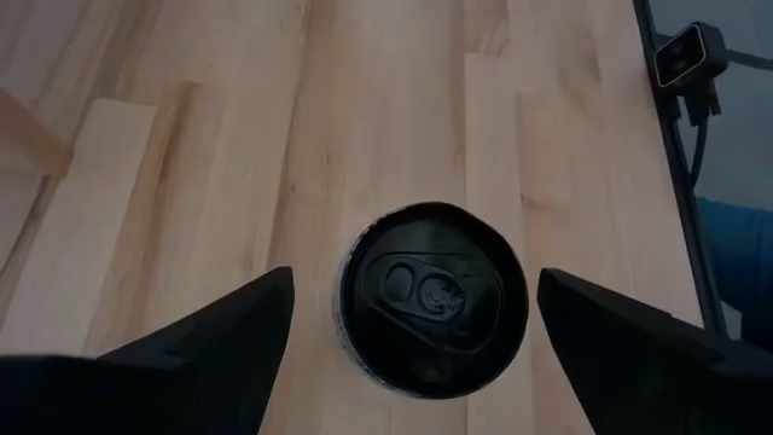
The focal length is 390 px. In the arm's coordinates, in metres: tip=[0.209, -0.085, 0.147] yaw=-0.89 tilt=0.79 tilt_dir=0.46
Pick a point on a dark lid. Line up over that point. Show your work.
Dark lid: pixel (433, 308)
Spot straight below the gripper: (423, 291)
Offset right in the image ≈ 0.003 m
Offset up in the image ≈ -0.005 m
Image right, in the arm's axes = (cos(yaw), sin(yaw)) = (cos(-0.89), sin(-0.89)) = (0.629, -0.777)
Image up, in the arm's axes = (-sin(yaw), cos(yaw)) = (0.777, 0.629)
Move = offset right * image right + offset up * image up = 0.003 * (0.629, -0.777) + (-0.005) * (0.777, 0.629) = (-0.002, -0.005) m
New position = tip + move = (0.209, -0.085) + (-0.002, -0.005) = (0.207, -0.090) m
Distance to move = sqrt((-0.002)^2 + (-0.005)^2) = 0.005 m
Lined up to begin with (within 0.02 m)? 0.005 < 0.02, so yes
